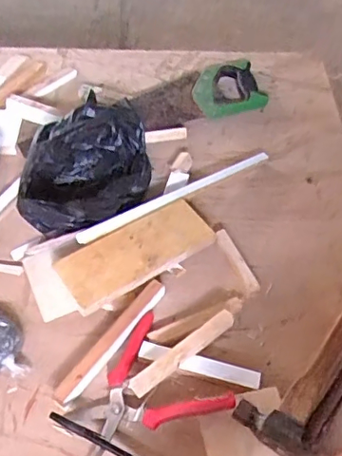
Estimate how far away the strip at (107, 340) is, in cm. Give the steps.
Endpoints: (162, 283), (58, 402)
Actual span ≈ 18.9 cm
Span in pixels = √((162 - 58)² + (402 - 283)²) = 158 px
Focal length ≈ 530 px
Distance from the camera = focal length · actual span / span in pixels = 530 · 18.9 / 158 = 63.4 cm
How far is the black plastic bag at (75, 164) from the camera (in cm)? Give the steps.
Endpoints: (91, 90), (91, 226)
Actual span ≈ 19.0 cm
Span in pixels = 226 - 90 = 136 px
Distance from the camera = focal length · actual span / span in pixels = 530 · 19.0 / 136 = 74.0 cm
